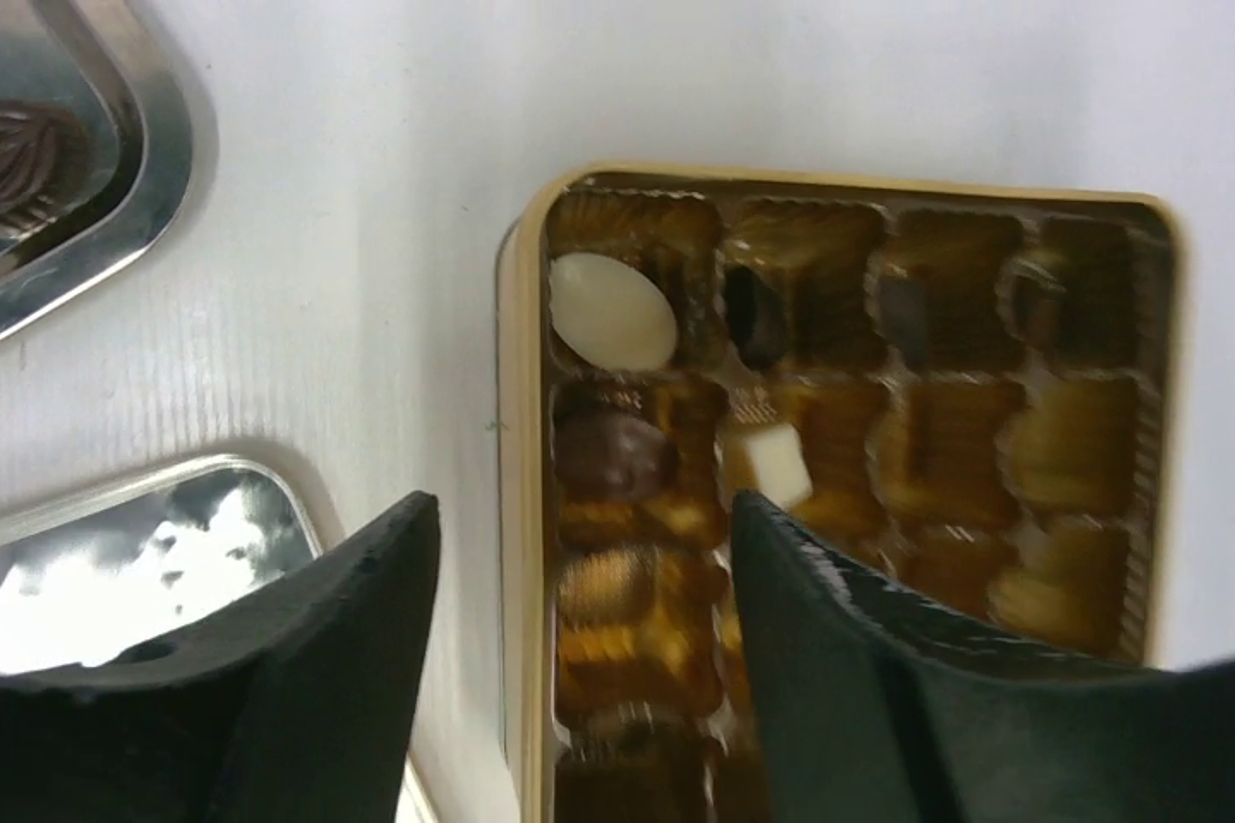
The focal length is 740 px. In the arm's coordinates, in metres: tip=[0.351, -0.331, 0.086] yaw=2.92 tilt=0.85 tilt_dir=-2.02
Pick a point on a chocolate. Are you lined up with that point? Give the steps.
Chocolate: at (7, 163)
Going straight down, the gripper lands at: (559, 488)
Offset right in the picture ≈ -0.122 m
Offset up in the picture ≈ 0.076 m
Picture right, in the arm's axes = (cos(yaw), sin(yaw)) = (cos(2.92), sin(2.92)) = (-0.976, 0.220)
Picture up, in the arm's axes = (-sin(yaw), cos(yaw)) = (-0.220, -0.976)
Move = offset right × picture right + offset up × picture up = -0.122 × (-0.976, 0.220) + 0.076 × (-0.220, -0.976) = (0.102, -0.101) m
Goal = tip + move = (0.351, -0.331) + (0.102, -0.101) = (0.453, -0.432) m
Length of the move = √(0.102² + (-0.101)²) = 0.144 m
Lined up (within 0.02 m)? 0.144 ≥ 0.02, so no
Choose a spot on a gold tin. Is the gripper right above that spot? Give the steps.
Gold tin: at (983, 419)
Going straight down, the gripper lands at: (559, 488)
Offset right in the picture ≈ 0.119 m
Offset up in the picture ≈ 0.012 m
Picture right, in the arm's axes = (cos(yaw), sin(yaw)) = (cos(2.92), sin(2.92)) = (-0.976, 0.220)
Picture up, in the arm's axes = (-sin(yaw), cos(yaw)) = (-0.220, -0.976)
Move = offset right × picture right + offset up × picture up = 0.119 × (-0.976, 0.220) + 0.012 × (-0.220, -0.976) = (-0.119, 0.014) m
Goal = tip + move = (0.351, -0.331) + (-0.119, 0.014) = (0.232, -0.317) m
Length of the move = √((-0.119)² + 0.014²) = 0.120 m
Lined up (within 0.02 m)? 0.120 ≥ 0.02, so no
